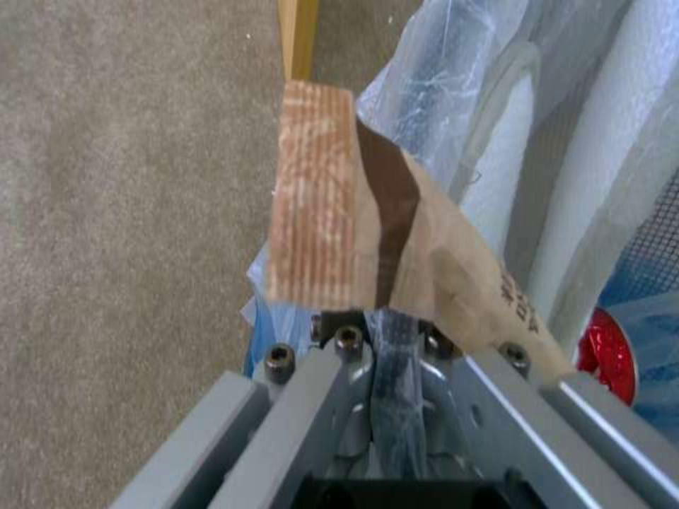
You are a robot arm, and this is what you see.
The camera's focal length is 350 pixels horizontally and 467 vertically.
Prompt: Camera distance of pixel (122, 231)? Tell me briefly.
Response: Its depth is about 37.9cm.

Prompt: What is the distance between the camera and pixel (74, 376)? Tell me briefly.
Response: Pixel (74, 376) sits about 32.7cm away.

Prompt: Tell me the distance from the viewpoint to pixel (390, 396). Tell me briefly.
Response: Close to 10.2cm.

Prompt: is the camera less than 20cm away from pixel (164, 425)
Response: No

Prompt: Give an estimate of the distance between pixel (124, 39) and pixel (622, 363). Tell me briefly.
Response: roughly 58.2cm

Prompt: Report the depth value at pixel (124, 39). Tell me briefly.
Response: The depth is 46.1cm.

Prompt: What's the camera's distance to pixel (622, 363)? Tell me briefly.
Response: Approximately 18.7cm.

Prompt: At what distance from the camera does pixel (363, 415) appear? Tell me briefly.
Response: Pixel (363, 415) sits about 10.2cm away.

